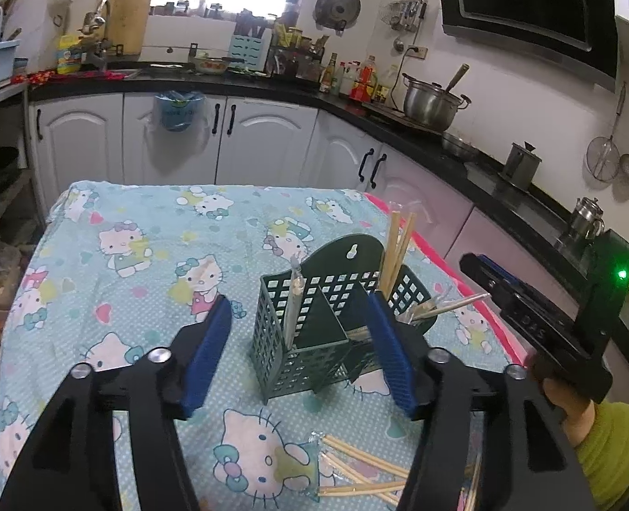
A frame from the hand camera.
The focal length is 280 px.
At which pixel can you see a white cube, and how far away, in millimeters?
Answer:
not in the image
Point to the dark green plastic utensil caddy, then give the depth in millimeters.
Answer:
333,322, 256 mm
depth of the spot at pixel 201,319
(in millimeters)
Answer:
325
